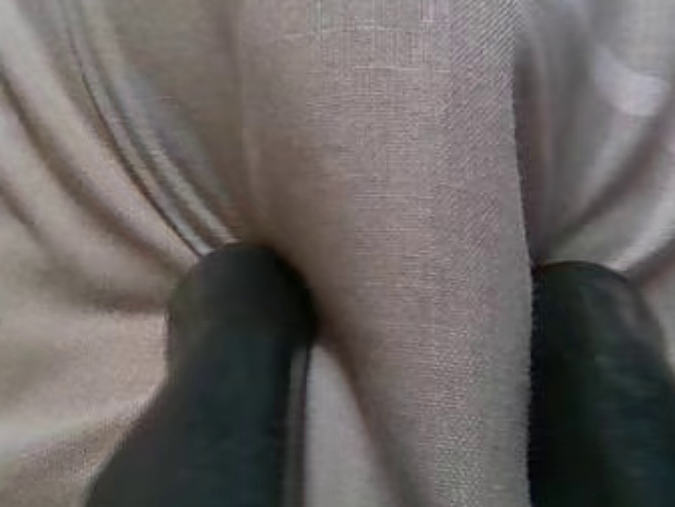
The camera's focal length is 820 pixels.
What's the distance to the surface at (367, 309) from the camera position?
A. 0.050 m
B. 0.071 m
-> B.
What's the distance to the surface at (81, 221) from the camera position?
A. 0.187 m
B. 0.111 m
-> B.
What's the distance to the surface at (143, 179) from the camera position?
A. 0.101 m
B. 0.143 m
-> A.
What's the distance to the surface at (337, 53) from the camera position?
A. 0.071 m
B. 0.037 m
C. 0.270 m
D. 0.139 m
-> A.
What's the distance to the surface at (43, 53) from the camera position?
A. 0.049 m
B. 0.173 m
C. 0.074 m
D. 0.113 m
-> D.
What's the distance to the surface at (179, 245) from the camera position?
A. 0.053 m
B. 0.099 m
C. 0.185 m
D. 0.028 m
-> B.
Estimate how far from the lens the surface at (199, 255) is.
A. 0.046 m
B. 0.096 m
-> B.
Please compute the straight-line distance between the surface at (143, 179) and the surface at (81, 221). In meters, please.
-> 0.015 m
